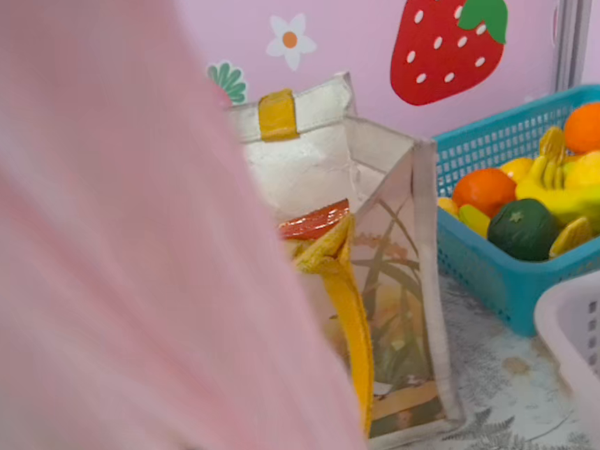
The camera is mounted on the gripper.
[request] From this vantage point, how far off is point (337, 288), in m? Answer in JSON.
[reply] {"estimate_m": 0.234}
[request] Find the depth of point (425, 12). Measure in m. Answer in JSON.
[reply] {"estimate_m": 0.639}
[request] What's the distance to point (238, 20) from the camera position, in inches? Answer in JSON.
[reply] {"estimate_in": 24.4}
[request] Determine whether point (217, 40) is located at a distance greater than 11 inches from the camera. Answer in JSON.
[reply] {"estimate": true}
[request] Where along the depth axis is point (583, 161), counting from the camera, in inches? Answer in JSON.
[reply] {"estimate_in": 17.8}
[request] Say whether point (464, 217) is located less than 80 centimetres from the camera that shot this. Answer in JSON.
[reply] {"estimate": true}
